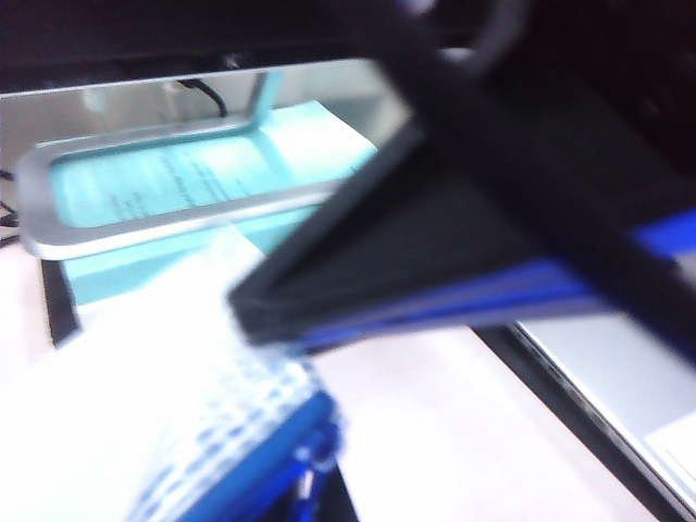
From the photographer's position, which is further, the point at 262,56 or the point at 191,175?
the point at 191,175

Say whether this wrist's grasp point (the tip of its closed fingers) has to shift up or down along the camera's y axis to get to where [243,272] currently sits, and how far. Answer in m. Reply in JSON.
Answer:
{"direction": "up", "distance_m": 0.036}

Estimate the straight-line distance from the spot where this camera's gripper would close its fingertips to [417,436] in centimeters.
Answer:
24.3

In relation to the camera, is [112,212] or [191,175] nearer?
[112,212]

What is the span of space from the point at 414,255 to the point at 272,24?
0.294 m

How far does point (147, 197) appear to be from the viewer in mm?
341

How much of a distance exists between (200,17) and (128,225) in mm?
131

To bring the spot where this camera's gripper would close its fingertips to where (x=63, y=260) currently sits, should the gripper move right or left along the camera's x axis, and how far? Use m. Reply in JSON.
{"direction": "left", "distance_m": 0.159}

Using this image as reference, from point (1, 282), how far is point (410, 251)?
0.445 metres

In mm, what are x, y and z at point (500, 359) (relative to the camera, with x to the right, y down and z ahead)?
(111, 75, 382)

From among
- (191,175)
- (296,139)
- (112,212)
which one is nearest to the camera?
(112,212)

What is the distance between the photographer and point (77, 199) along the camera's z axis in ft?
1.088

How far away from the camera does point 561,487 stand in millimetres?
302

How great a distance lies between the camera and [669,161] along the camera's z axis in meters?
0.064

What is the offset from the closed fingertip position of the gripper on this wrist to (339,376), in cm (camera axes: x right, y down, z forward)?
(-0.3, 4.4, 25.9)

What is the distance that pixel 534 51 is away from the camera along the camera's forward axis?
7.9cm

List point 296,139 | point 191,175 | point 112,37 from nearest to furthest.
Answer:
point 112,37 → point 191,175 → point 296,139

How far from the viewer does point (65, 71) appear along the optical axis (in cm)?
27.3

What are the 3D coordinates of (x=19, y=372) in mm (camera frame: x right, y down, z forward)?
(-229, 75, 336)

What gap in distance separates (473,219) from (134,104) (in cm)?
41.4

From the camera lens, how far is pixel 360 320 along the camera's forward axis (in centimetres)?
7.6

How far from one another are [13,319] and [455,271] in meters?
0.409

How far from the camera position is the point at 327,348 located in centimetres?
37.4

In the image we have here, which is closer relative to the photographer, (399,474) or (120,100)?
(399,474)

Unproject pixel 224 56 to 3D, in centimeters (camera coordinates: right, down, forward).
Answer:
(-8.4, -13.1, 31.4)

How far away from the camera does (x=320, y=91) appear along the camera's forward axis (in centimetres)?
56.0

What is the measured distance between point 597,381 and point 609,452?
0.153ft
